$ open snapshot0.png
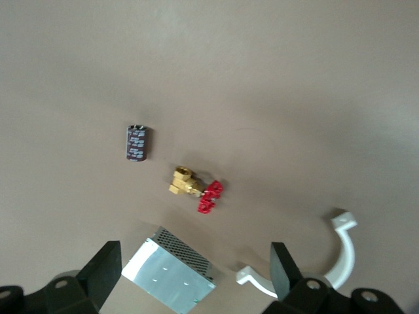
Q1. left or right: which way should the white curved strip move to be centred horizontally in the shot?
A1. left

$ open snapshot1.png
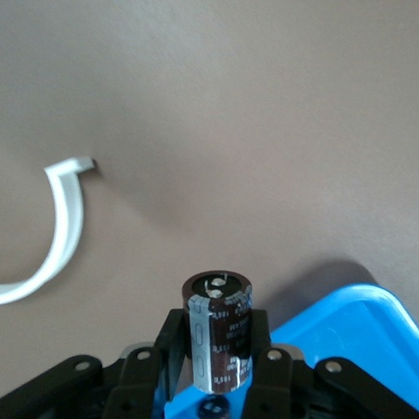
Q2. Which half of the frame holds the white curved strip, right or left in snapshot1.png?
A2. left

